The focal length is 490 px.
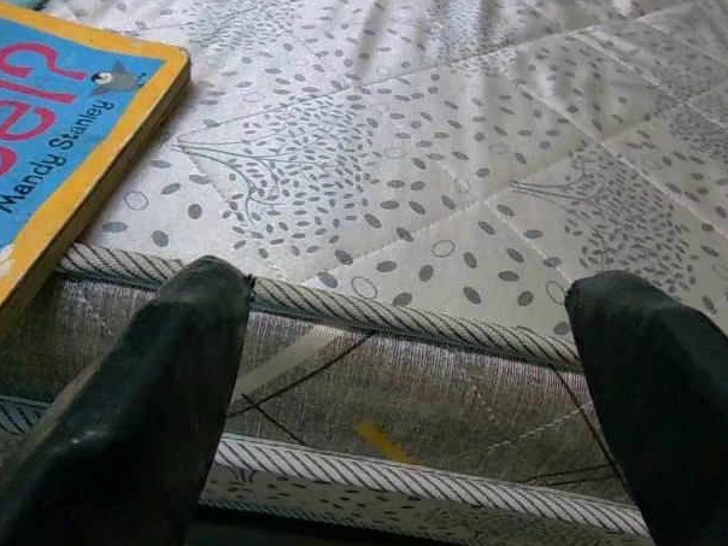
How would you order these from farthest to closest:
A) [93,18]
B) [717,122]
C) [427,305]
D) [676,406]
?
1. [717,122]
2. [93,18]
3. [427,305]
4. [676,406]

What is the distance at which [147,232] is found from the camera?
18.4cm

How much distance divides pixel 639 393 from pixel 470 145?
0.629 feet

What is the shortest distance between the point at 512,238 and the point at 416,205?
0.045 metres

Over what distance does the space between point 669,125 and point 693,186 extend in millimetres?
57

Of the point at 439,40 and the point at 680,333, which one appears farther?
the point at 439,40

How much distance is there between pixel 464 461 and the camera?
19.6cm

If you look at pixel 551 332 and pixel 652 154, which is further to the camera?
pixel 652 154

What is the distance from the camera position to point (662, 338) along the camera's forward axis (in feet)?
0.227

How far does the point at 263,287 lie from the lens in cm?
17.5

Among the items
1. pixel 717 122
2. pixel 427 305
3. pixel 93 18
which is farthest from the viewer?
pixel 717 122

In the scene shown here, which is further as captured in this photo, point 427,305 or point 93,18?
point 93,18

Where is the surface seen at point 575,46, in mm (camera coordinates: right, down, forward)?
(150, -161, 339)

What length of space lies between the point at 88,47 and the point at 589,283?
0.241 m

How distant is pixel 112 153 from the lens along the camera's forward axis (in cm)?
18.9

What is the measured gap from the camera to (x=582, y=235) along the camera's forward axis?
0.724 feet

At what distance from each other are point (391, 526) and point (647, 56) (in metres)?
0.364

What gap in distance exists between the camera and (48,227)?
16.3 centimetres

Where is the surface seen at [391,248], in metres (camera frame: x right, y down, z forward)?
(0.011, -0.010, 0.198)

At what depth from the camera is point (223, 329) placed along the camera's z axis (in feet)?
0.269

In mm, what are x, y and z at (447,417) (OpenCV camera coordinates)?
(32, 54, 183)

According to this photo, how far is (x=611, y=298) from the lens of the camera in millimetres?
84

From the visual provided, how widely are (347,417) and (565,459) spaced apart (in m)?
0.086
